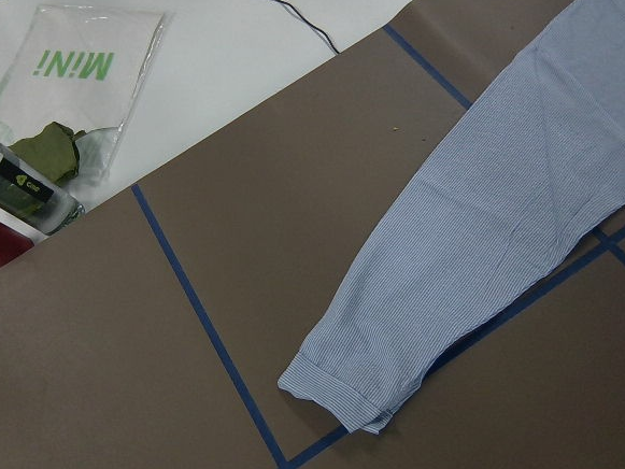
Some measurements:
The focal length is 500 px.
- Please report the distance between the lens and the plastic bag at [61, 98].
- roughly 88.6 cm
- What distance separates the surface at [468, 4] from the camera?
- roughly 67.3 cm
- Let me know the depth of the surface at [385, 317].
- roughly 52.3 cm
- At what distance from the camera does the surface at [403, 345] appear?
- roughly 50.3 cm
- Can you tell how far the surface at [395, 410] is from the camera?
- roughly 48.6 cm
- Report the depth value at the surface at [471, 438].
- roughly 46.7 cm
